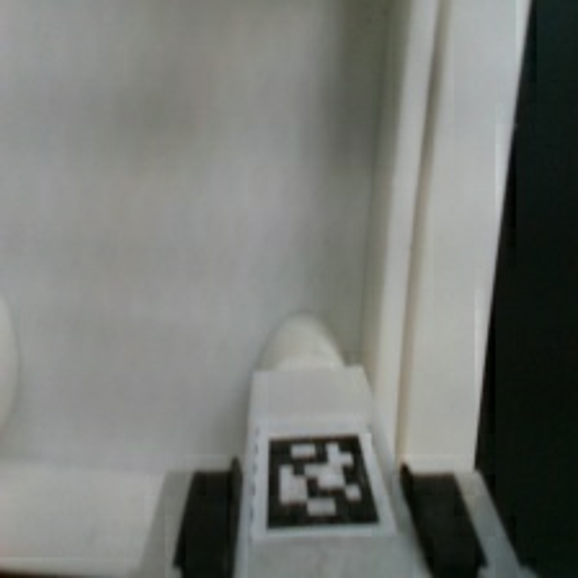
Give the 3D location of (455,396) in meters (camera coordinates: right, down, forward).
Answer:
(0.047, 0.018, 0.118)

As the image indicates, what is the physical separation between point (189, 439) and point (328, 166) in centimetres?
7.3

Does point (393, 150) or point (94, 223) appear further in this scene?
point (94, 223)

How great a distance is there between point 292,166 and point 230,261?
1.10 inches

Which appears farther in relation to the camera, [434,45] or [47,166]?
[47,166]

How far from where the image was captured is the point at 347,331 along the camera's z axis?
0.467ft

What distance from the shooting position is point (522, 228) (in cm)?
14.0

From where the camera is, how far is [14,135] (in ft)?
0.436

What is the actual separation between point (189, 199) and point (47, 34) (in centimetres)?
5.2

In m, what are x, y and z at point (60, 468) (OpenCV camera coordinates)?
(-0.082, 0.036, 0.143)

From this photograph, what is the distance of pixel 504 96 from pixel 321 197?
56mm

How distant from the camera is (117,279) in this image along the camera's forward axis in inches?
5.47

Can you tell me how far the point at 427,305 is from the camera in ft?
0.378

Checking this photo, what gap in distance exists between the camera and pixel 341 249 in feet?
0.457

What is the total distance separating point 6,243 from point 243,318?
8.0 cm

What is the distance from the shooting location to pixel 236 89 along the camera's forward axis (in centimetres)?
13.3

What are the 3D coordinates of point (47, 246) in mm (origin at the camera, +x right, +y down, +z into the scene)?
(-82, -7, 137)

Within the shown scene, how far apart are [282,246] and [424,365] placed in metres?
0.051

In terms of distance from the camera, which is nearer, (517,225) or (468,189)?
(468,189)

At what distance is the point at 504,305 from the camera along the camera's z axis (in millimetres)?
143

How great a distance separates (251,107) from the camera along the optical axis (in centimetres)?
13.4
